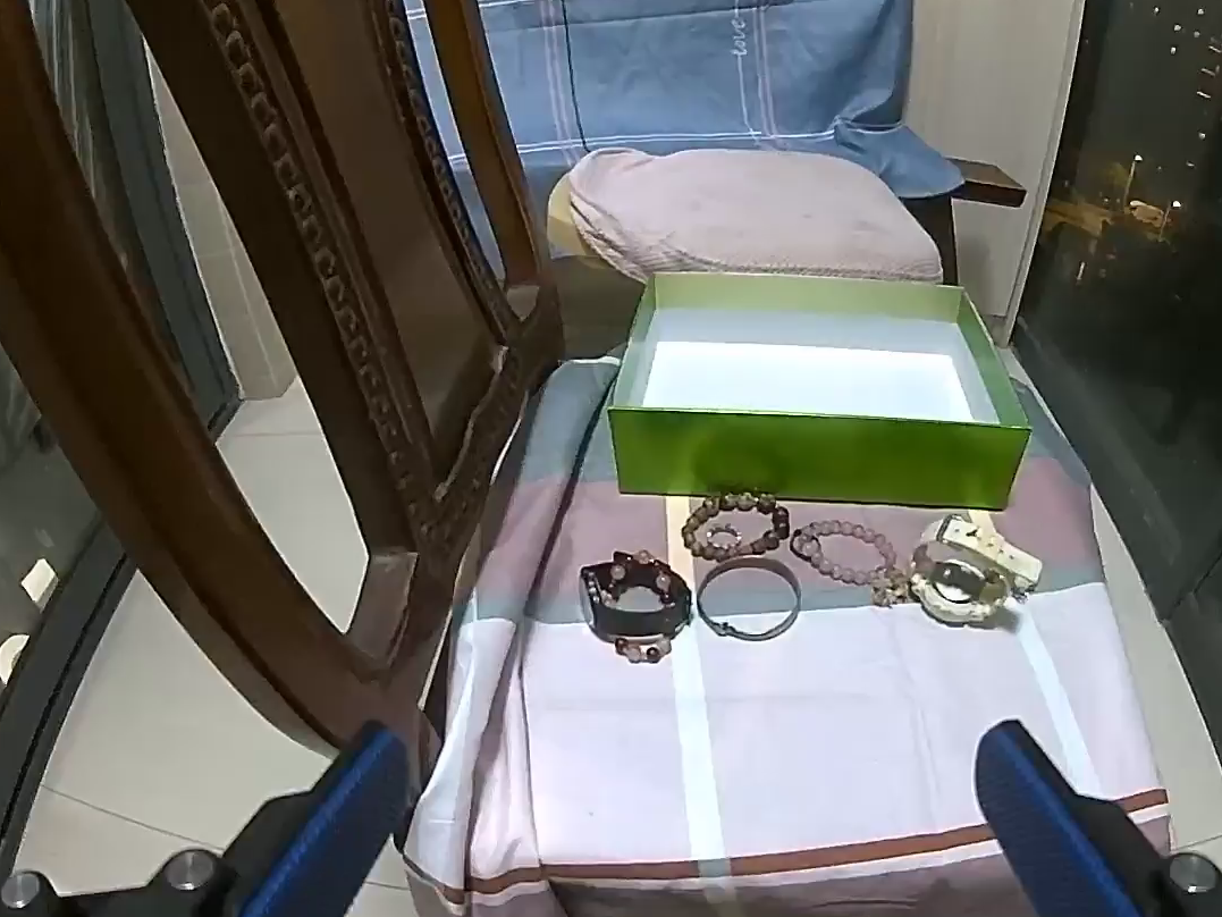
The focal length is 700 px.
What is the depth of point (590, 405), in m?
0.52
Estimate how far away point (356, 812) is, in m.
0.09
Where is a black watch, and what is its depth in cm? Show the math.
Location: (641, 632)
Edge pixels: (586, 566), (676, 634)
Size in the image = √((676 - 586)² + (634 - 566)²) = 113 px
Actual size ≈ 6.5 cm
Depth = focal length · actual size / size in the image = 700 · 6.5 / 113 = 40.3 cm
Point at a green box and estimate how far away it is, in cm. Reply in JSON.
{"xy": [792, 387], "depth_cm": 55.4}
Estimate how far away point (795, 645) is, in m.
0.38
